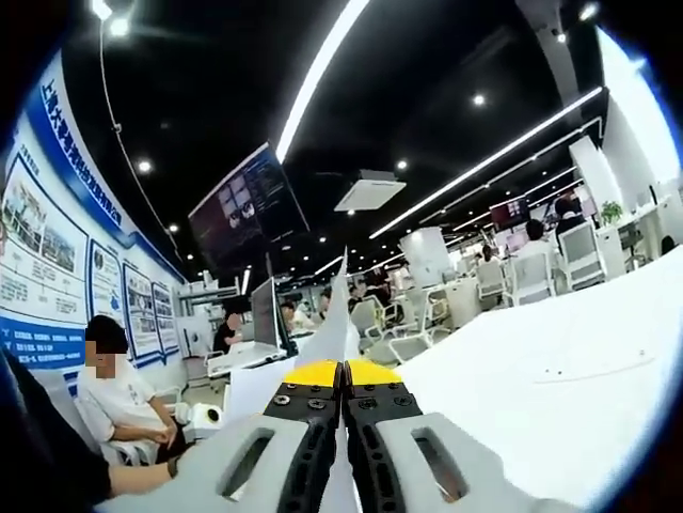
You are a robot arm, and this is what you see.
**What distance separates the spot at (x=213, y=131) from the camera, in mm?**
Approximately 1892 millimeters.

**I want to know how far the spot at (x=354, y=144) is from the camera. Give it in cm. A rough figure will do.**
Approximately 279 centimeters.

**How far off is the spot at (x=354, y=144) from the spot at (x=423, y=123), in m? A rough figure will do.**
Approximately 1.02 meters.

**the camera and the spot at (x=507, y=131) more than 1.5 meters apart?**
Yep.

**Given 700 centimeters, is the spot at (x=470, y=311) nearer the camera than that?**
Yep.

